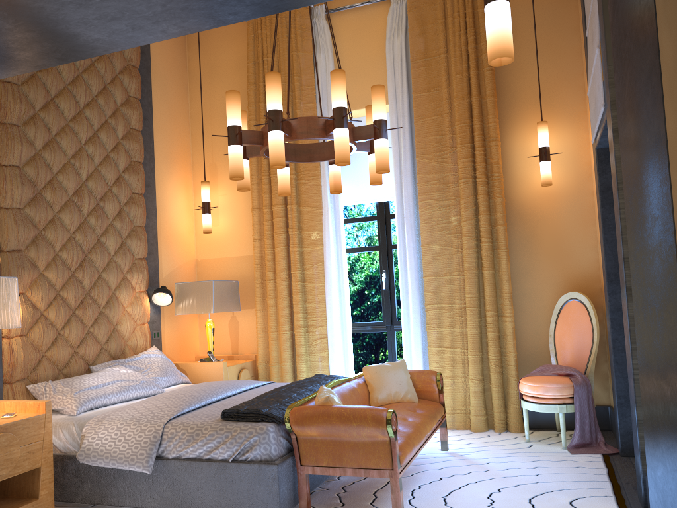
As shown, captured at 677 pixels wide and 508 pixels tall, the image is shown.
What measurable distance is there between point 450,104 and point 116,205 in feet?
9.91

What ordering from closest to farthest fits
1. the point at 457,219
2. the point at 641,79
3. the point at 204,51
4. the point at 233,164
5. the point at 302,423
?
1. the point at 641,79
2. the point at 302,423
3. the point at 233,164
4. the point at 457,219
5. the point at 204,51

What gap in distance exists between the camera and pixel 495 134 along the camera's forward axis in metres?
5.00

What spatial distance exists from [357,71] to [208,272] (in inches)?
99.7

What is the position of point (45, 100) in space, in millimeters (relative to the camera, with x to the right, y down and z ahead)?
(-2169, -1223, 4336)

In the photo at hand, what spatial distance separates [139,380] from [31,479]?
3.76ft

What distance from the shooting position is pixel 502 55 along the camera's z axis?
6.50ft

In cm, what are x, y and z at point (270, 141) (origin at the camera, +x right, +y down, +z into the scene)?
(-38, -69, 326)

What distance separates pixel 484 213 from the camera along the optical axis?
4991 millimetres

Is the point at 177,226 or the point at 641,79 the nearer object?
the point at 641,79

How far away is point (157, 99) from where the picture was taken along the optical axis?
576 centimetres

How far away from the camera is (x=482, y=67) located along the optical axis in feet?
16.7

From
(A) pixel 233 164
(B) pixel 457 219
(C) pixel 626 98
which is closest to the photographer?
(C) pixel 626 98

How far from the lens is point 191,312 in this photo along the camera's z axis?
17.7 ft

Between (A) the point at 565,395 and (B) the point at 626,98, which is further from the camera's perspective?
(A) the point at 565,395

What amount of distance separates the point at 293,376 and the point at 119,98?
2.96 m

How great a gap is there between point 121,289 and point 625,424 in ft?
13.2

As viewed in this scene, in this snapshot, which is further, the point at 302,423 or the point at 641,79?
the point at 302,423

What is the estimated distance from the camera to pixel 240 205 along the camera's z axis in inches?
238

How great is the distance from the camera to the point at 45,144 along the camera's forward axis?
434 cm

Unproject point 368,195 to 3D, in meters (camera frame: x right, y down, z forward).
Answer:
(0.30, -0.70, 5.81)

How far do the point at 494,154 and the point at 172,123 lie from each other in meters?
3.22

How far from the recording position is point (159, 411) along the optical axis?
361cm
